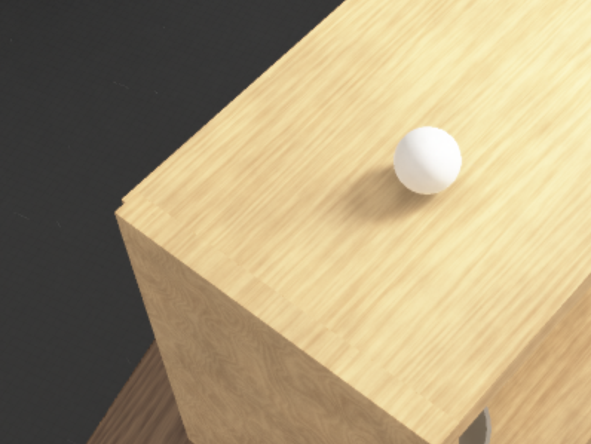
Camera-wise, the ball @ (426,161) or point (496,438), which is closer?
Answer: the ball @ (426,161)
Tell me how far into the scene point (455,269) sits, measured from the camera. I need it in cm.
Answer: 69.9 cm
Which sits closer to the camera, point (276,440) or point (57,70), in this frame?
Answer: point (276,440)
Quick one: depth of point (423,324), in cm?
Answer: 68.1 cm
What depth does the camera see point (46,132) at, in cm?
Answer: 205.5 cm
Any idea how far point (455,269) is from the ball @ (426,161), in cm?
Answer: 5.8 cm
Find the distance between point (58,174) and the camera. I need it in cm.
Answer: 200.7 cm
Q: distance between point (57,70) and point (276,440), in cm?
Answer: 141.1 cm
